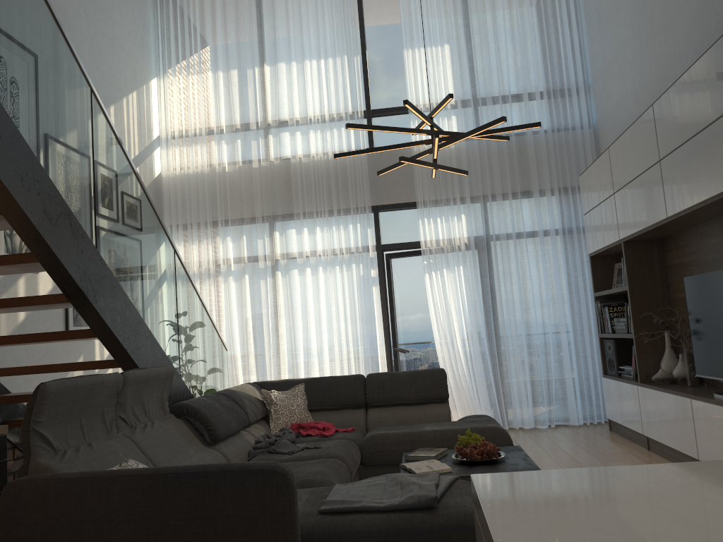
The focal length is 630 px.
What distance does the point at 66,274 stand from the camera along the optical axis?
2.87 metres

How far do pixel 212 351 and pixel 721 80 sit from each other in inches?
150

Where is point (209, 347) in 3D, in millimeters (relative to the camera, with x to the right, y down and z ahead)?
(-1168, 588, 4805)

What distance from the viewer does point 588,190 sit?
5906 mm

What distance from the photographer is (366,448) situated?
4.13 meters

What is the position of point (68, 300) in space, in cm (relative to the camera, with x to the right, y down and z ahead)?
(-145, 15, 311)

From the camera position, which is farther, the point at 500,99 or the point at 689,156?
the point at 500,99

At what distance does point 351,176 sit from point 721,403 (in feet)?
13.8

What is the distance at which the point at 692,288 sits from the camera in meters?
4.31

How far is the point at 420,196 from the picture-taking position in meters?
6.64

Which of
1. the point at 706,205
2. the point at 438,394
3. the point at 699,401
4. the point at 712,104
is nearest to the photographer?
the point at 712,104

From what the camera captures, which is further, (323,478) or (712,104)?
(712,104)

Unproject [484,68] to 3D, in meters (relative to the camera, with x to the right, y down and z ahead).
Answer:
(1.32, -2.18, 6.73)

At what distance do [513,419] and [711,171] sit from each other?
3593 millimetres

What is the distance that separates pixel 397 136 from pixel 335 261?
5.24ft

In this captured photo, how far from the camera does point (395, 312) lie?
705 centimetres

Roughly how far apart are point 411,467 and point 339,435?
3.50ft

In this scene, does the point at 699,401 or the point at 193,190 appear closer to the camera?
the point at 699,401

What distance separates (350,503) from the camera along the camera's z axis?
238cm

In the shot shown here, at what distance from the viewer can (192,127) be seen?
6.98 metres

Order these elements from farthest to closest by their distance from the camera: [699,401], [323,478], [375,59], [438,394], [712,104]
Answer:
[375,59]
[438,394]
[699,401]
[712,104]
[323,478]

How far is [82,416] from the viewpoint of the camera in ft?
8.78

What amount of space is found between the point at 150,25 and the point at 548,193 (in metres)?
4.86
